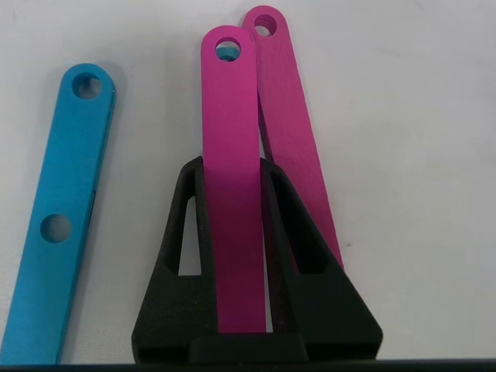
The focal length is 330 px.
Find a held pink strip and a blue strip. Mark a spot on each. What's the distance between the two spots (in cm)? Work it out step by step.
Held pink strip: at (233, 181), depth: about 11.0 cm
Blue strip: at (59, 216), depth: about 11.8 cm
Gap across the image: about 6.2 cm
Depth gap = 11.8 - 11.0 = 0.8 cm
Distance = sqrt(gap across the image^2 + depth gap^2) = sqrt(6.2^2 + 0.8^2) = 6.3 cm
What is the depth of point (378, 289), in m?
0.132
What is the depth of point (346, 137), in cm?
13.8
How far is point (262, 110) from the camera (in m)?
0.129
